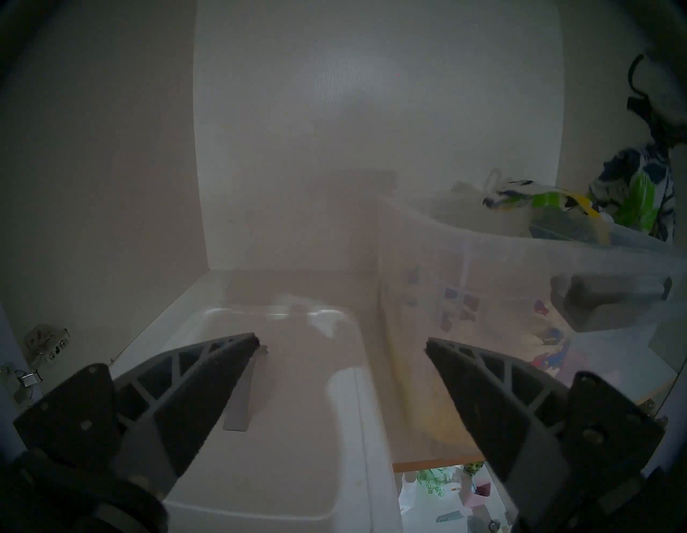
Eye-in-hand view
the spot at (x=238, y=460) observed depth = 21.6 cm
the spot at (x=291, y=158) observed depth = 59.7 cm
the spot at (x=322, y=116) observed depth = 56.9 cm
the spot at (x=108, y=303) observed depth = 33.1 cm
